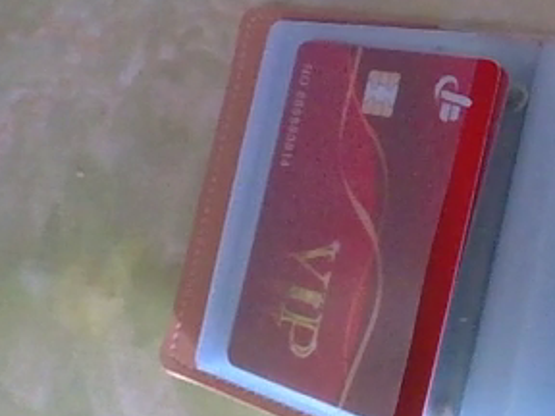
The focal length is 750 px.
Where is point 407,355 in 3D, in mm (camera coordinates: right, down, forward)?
(29, 33, 169)

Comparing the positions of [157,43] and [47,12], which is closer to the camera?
[157,43]

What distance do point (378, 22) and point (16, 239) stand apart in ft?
0.48

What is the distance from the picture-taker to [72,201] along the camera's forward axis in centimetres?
24.8

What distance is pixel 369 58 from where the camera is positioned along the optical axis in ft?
0.60

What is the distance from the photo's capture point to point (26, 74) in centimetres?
26.8

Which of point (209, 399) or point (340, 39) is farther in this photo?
point (209, 399)

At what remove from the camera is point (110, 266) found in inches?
9.27

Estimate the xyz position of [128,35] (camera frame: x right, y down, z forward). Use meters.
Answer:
(-0.049, -0.056, 0.242)

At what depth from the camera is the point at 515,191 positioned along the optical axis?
0.16 m

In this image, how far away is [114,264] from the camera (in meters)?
0.23

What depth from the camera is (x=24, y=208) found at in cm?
26.0

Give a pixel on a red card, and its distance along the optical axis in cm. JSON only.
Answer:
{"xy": [372, 224], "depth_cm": 17.7}

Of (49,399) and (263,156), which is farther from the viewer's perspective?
(49,399)

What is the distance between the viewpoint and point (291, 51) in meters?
0.20

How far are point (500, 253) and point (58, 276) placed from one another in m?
0.15

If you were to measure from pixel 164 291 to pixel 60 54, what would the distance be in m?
0.10

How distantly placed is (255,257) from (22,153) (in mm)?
113
